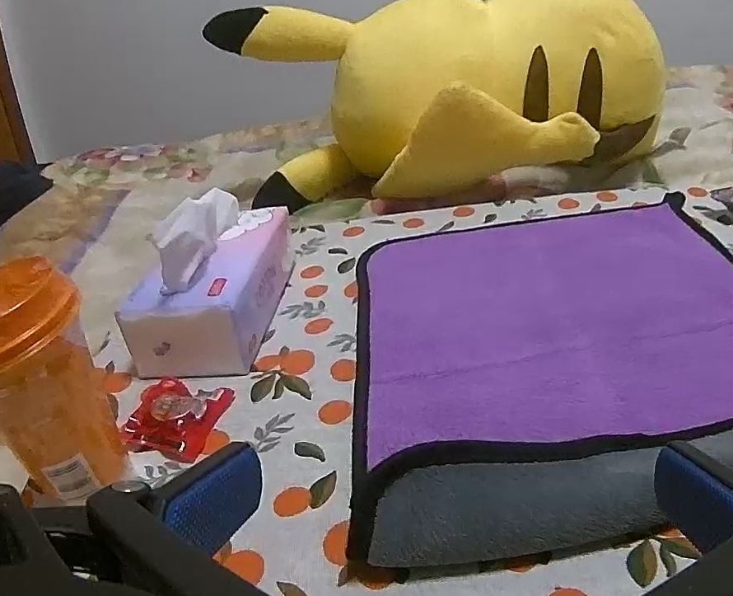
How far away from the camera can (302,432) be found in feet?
1.155

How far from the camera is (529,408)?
330 millimetres

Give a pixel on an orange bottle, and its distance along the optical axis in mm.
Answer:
[29,362], 254 mm

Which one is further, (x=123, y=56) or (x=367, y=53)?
(x=123, y=56)

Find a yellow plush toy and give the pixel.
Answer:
[497, 80]

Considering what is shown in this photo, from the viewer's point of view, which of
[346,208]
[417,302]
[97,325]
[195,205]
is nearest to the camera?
[195,205]

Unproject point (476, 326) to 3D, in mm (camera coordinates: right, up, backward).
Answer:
(73, -19, -407)

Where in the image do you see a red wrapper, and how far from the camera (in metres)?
(175, 414), 0.360 metres

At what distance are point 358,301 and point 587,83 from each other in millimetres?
357

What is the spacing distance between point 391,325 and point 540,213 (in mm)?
218

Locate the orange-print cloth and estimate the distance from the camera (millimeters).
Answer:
(308, 393), 381 millimeters

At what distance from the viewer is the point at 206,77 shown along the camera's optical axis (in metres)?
1.675

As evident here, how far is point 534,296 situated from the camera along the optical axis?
1.395ft

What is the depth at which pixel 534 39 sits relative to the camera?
0.605 metres

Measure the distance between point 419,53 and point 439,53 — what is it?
0.067 feet

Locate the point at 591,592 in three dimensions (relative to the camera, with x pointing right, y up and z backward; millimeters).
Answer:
(92, -126, -226)

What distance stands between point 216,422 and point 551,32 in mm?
518

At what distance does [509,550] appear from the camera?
24.6cm

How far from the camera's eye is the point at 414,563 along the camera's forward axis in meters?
0.247

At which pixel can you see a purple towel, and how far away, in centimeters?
(564, 328), 38.8 centimeters

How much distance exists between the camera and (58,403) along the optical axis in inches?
10.76

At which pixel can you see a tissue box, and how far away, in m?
(209, 302), 0.388 m
